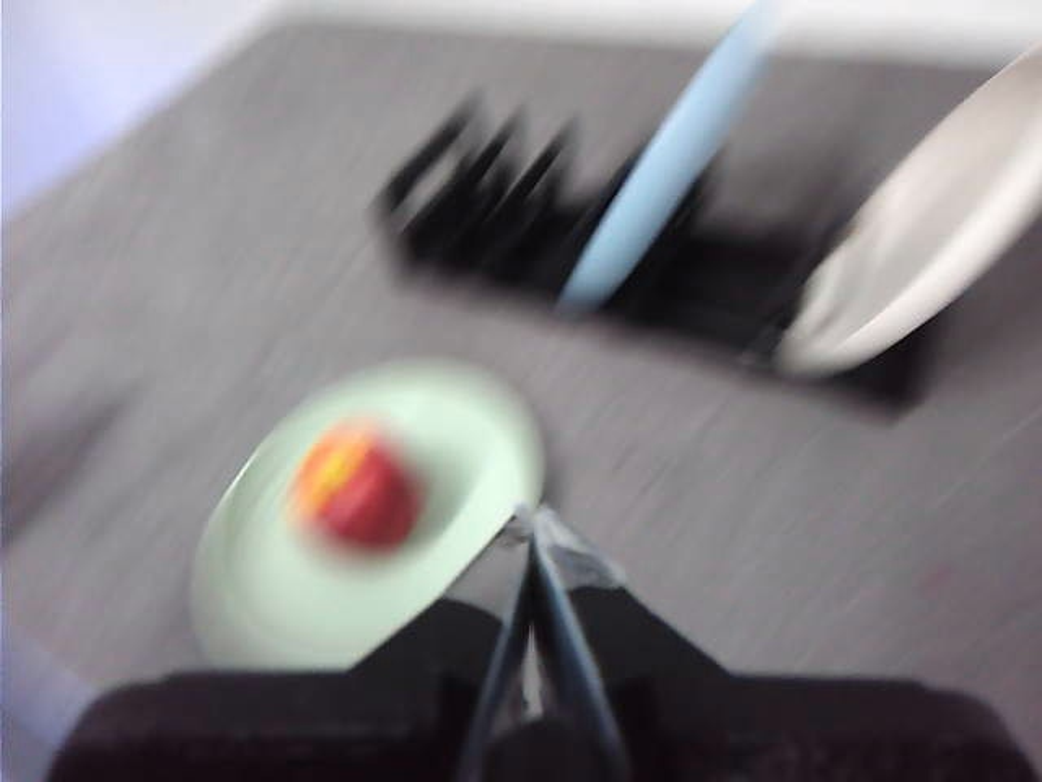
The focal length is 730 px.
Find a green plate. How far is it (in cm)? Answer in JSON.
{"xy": [280, 601], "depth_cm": 43.9}
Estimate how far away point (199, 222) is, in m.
0.735
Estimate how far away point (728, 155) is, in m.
0.659
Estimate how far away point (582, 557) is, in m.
0.109
